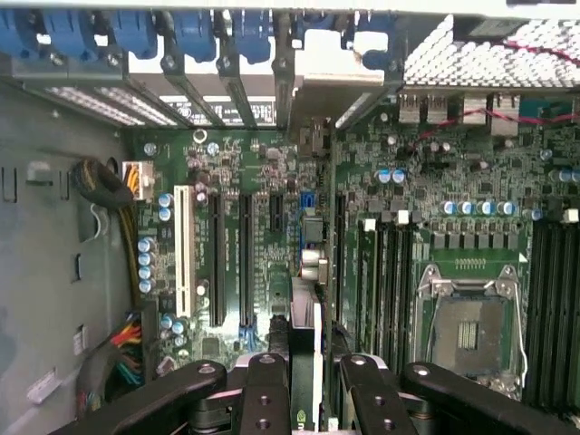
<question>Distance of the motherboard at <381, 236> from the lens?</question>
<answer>24.2 centimetres</answer>
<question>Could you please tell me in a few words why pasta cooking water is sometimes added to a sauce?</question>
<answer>Its starch helps thicken the sauce</answer>
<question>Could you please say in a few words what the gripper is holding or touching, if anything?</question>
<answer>A thin, upright computer card</answer>
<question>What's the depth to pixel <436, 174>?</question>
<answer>24.4 centimetres</answer>
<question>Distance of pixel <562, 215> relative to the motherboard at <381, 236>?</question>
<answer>12.0 centimetres</answer>
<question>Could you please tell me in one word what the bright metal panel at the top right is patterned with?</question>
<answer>Holes</answer>
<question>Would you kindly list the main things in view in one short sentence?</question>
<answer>A green motherboard with slots and a processor socket, bundled cables, blue plastic clips, a grey metal case and a black gripper are in view.</answer>
